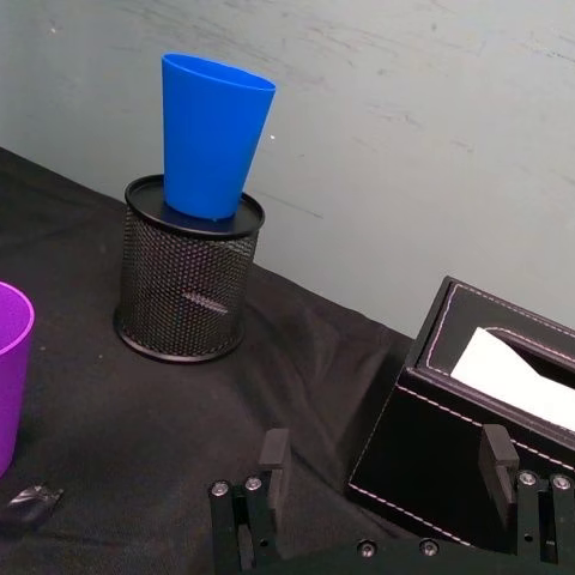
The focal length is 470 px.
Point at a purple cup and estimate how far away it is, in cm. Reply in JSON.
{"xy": [1, 314], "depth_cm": 20.3}
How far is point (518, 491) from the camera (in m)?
0.13
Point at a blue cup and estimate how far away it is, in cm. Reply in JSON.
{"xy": [217, 102], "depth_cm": 24.2}
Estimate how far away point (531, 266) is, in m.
0.66
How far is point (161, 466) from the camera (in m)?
0.24
